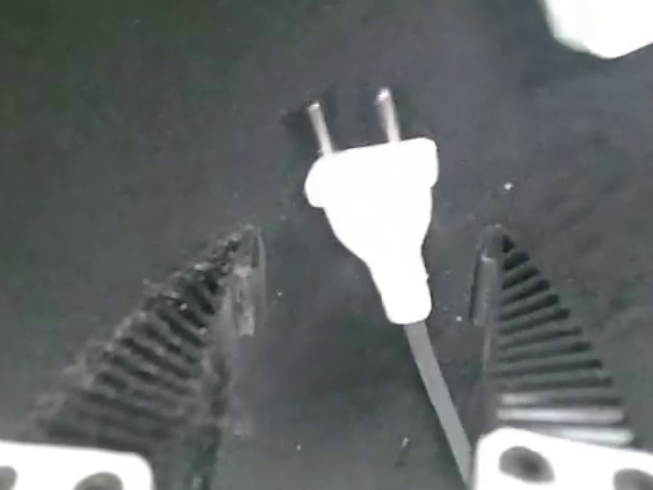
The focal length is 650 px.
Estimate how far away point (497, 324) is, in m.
0.097
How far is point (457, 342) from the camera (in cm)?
14.7
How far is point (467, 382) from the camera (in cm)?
15.1
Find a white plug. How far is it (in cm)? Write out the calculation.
Pixel: (373, 190)
Edges: (310, 203), (431, 208)
Span in pixels = sqrt((431 - 310)**2 + (208 - 203)**2) = 121 px
Actual span ~ 2.5 cm
Depth = focal length * actual span / span in pixels = 650 * 2.5 / 121 = 13.4 cm
